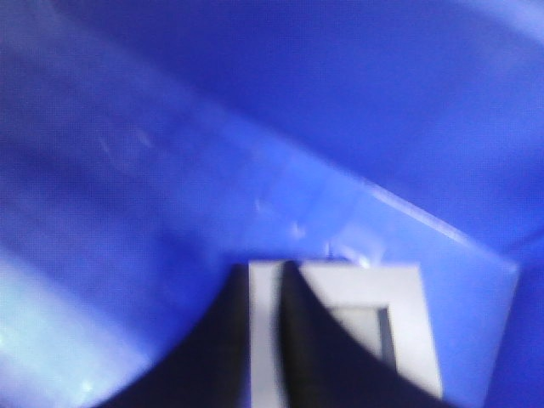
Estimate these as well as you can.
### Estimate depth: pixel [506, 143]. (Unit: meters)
~0.248 meters

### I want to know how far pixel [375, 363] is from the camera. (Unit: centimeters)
~7.4 centimeters

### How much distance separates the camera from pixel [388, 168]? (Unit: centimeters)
~31.8 centimeters

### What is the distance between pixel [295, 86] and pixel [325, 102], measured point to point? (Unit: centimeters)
~2.5 centimeters

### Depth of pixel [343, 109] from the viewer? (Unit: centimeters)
~29.3 centimeters

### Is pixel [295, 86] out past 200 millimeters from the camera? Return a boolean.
true

